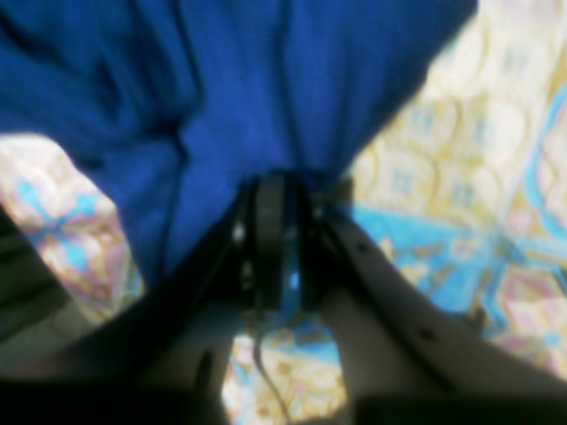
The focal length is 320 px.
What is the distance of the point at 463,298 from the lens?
160mm

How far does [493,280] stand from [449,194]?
4.8cm

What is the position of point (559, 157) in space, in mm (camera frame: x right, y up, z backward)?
(120, 24, -140)

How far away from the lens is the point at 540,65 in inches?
5.23

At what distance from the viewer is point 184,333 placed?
5.8cm

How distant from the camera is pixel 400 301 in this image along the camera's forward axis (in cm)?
6.4

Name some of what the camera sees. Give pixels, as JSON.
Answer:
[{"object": "T-shirt", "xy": [236, 77]}]

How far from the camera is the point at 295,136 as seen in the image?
108 mm

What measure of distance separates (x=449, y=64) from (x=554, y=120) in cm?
5.1

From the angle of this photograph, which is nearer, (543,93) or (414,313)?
(414,313)

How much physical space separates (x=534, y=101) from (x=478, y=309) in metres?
0.098

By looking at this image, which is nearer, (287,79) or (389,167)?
(287,79)

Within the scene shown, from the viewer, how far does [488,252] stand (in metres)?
0.153

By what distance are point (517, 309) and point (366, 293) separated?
5.38 inches

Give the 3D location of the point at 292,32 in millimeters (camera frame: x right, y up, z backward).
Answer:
(3, 60, -108)

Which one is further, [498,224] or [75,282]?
[75,282]

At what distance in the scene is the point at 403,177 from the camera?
0.151 metres

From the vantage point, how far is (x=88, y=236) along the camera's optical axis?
0.180 meters
